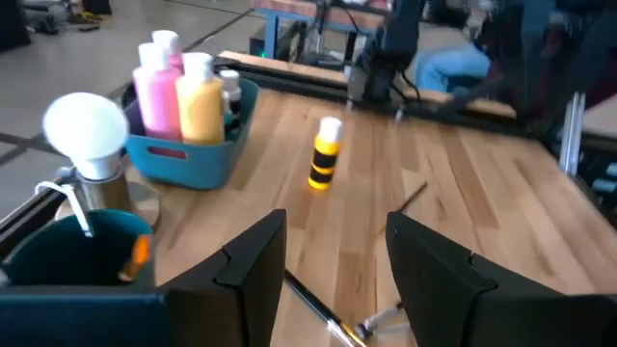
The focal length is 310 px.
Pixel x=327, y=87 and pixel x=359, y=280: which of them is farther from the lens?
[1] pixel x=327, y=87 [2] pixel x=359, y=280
1
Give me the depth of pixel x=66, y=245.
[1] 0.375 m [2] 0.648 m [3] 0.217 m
3
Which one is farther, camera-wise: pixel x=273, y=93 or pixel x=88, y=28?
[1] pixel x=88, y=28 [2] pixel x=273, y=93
1
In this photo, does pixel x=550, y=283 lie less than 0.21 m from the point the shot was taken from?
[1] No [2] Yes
1
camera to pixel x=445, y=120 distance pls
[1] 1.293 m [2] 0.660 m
2
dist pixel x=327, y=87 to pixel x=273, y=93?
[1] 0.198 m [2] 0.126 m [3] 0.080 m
2
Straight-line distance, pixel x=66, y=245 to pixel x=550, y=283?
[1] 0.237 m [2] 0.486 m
2
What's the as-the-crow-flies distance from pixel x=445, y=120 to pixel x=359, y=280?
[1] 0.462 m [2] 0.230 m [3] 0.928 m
1
